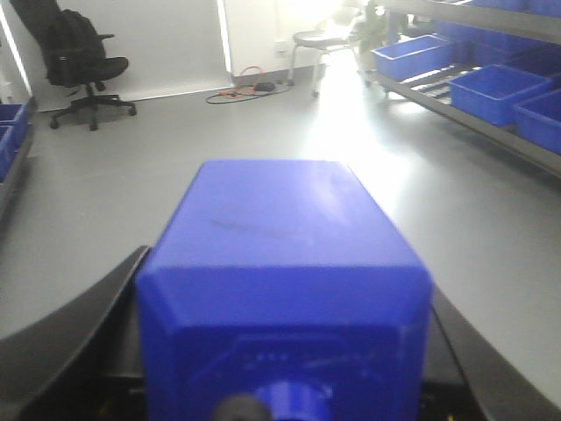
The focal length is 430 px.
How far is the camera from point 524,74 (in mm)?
2245

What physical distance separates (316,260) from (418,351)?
2.1 cm

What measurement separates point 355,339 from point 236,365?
0.061 feet

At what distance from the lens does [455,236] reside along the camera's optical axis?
5.832 feet

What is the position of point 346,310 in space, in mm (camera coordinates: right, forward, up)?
(12, 67, -18)

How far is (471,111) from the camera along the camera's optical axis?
2297 mm

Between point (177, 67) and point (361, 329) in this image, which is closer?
point (361, 329)

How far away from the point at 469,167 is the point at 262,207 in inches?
95.48

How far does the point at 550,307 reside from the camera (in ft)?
4.628

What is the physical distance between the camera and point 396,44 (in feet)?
10.236

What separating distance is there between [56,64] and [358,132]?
7.248 feet

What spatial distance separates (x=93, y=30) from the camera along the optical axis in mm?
3264

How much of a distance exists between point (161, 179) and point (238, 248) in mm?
2448

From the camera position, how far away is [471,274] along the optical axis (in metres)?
1.575

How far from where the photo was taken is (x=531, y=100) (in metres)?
1.977

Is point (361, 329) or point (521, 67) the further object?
point (521, 67)

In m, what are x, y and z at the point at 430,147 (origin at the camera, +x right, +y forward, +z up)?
(0.928, 2.512, 0.250)

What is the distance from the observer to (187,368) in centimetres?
6.7

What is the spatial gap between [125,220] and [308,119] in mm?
1539

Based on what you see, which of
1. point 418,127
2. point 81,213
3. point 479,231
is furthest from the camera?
point 418,127

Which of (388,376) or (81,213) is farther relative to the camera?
(81,213)

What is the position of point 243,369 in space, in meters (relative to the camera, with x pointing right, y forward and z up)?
(-0.004, 0.067, -0.027)

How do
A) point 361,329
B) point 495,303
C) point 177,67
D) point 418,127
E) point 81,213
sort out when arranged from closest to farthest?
1. point 361,329
2. point 495,303
3. point 81,213
4. point 418,127
5. point 177,67
